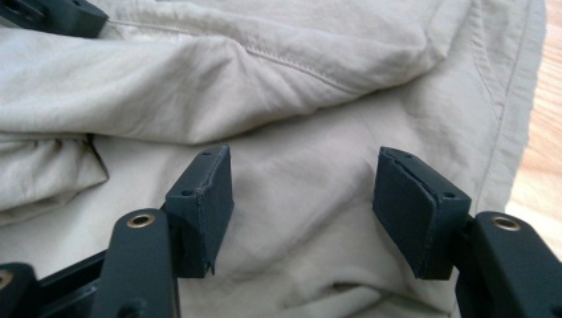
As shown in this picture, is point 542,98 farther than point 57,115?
Yes

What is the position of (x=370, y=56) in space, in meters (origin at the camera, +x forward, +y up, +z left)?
(0.109, 0.039, -0.034)

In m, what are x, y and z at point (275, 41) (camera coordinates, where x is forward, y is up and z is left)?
(0.108, 0.044, 0.002)

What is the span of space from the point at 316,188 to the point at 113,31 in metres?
0.115

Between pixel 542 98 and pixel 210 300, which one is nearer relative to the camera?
pixel 210 300

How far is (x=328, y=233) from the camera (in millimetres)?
91

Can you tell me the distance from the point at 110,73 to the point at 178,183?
2.10 inches

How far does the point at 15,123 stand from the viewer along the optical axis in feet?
0.296

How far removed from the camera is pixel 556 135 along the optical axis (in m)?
0.126

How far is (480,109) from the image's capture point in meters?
0.111

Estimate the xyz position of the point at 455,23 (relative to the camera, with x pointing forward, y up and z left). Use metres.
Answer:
(0.135, 0.064, -0.082)

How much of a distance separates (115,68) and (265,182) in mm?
63

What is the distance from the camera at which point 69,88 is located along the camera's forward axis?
0.095 meters

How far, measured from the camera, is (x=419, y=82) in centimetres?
11.8

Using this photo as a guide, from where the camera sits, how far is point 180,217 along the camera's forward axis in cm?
6.5

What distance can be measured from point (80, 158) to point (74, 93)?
22mm

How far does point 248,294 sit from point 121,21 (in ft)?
0.421

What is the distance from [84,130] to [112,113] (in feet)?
0.037

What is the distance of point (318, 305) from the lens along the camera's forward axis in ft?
0.263

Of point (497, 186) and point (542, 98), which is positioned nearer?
point (497, 186)

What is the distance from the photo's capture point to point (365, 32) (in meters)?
0.118
